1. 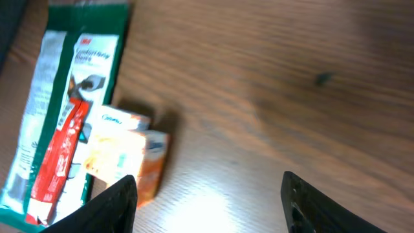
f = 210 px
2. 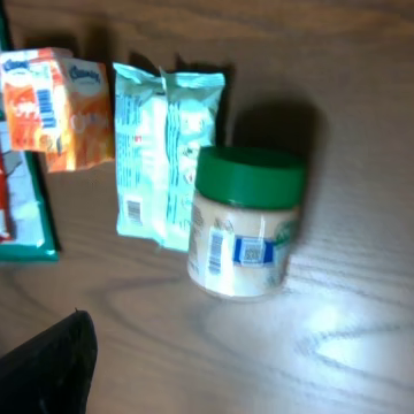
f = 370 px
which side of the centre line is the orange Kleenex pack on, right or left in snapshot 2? Left
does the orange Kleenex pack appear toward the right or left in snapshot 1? Left
